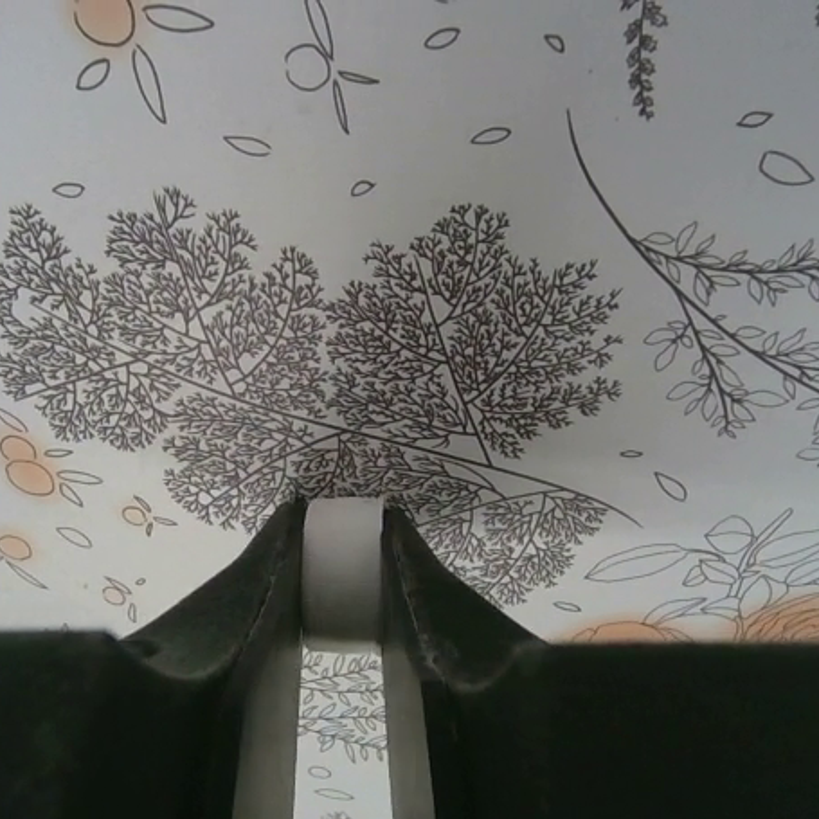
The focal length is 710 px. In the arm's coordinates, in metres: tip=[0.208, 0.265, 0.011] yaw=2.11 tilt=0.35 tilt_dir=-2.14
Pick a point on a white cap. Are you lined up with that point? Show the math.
White cap: at (344, 573)
Going straight down, the gripper lands at: (342, 520)
Gap right in the picture ~ 0.004 m
Gap up in the picture ~ 0.002 m
Picture right, in the arm's axes = (cos(yaw), sin(yaw)) = (cos(2.11), sin(2.11)) = (-0.513, 0.858)
Picture up, in the arm's axes = (-sin(yaw), cos(yaw)) = (-0.858, -0.513)
Move = gap right * picture right + gap up * picture up = 0.004 * (-0.513, 0.858) + 0.002 * (-0.858, -0.513) = (-0.004, 0.002) m
Goal = tip + move = (0.208, 0.265) + (-0.004, 0.002) = (0.204, 0.267) m
Length of the move = sqrt((-0.004)**2 + 0.002**2) = 0.004 m
Lined up (within 0.02 m)? 0.004 < 0.02, so yes
